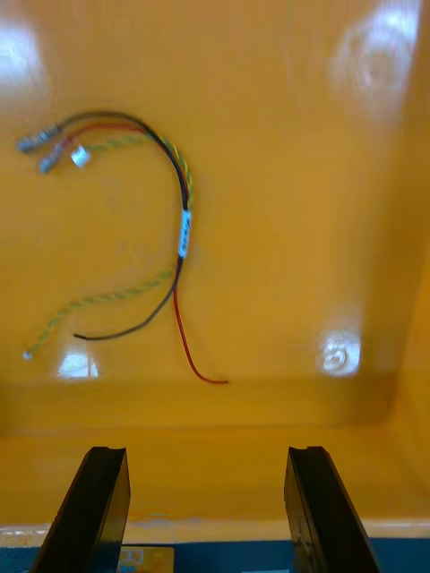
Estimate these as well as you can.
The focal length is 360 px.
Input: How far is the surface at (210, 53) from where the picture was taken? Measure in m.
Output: Around 0.160 m.
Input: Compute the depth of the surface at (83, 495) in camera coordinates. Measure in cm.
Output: 8.3 cm from the camera.
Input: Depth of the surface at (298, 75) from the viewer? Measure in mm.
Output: Maybe 164 mm.
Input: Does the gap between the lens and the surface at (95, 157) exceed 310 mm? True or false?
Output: False
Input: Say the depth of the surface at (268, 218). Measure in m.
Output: 0.190 m.
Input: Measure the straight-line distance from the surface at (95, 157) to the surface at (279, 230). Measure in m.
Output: Around 0.103 m, point to point.
